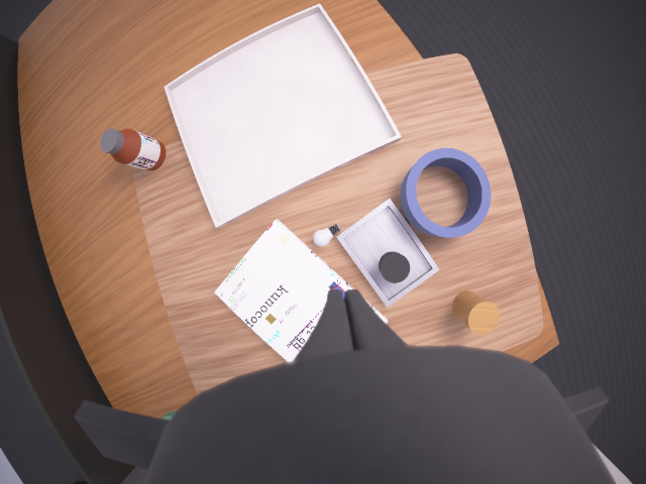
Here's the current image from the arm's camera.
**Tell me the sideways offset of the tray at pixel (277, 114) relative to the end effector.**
61 millimeters left

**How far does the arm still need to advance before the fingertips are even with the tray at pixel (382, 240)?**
roughly 248 millimeters

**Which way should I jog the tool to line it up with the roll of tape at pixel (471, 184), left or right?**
right

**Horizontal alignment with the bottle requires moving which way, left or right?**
left

